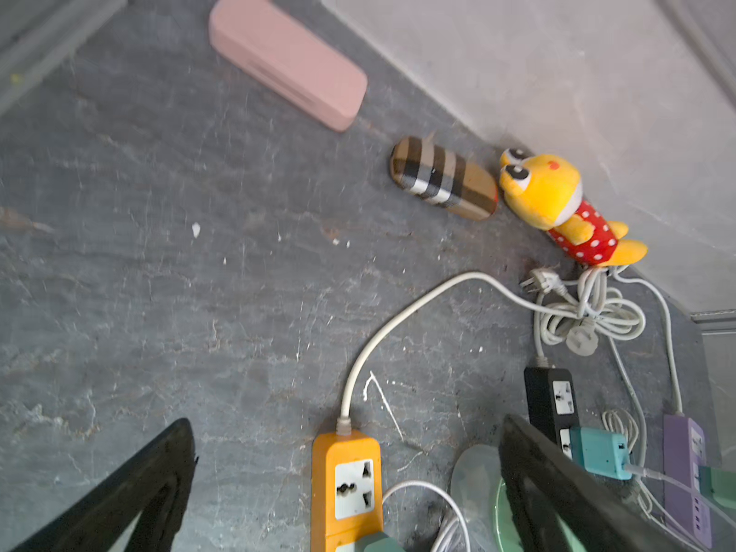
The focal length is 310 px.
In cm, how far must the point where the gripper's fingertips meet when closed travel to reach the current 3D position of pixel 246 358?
18.4

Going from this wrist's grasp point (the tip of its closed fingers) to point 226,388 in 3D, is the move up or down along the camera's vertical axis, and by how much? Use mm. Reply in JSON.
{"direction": "down", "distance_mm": 36}

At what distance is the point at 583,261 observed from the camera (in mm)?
460

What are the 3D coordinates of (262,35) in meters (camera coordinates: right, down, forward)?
(-0.107, -0.229, 0.298)

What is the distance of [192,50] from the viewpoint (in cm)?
28.8

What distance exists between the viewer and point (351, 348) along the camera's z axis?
30.2 cm

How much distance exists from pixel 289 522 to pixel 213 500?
6.2 cm

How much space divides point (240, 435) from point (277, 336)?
0.250 feet

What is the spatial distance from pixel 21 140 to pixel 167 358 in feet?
0.608

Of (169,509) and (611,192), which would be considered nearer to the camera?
(169,509)

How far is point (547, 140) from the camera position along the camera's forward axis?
50.6 cm

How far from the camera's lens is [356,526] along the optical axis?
0.795 ft

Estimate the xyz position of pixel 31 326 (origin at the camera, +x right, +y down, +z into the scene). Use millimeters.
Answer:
(-224, 32, 192)

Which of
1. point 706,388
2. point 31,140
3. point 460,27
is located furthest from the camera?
point 706,388

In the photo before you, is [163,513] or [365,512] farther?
[365,512]

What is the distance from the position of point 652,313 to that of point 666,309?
3.0cm

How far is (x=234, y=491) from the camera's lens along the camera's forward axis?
0.760 feet

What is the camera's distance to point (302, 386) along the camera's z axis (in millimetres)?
272

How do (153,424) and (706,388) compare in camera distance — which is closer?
(153,424)

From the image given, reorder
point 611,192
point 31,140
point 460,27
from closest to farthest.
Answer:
point 31,140
point 460,27
point 611,192

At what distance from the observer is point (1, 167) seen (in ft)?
0.654

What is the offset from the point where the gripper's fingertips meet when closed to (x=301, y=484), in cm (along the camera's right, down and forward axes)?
(-4.9, 11.3, 15.9)

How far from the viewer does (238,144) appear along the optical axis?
29.0 cm

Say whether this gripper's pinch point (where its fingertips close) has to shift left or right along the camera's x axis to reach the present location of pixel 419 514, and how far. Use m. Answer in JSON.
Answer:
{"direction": "right", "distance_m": 0.053}

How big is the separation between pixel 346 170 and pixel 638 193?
51.7 centimetres

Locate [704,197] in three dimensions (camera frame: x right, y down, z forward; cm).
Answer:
(53.0, -11.7, 52.2)

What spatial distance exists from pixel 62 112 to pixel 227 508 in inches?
12.32
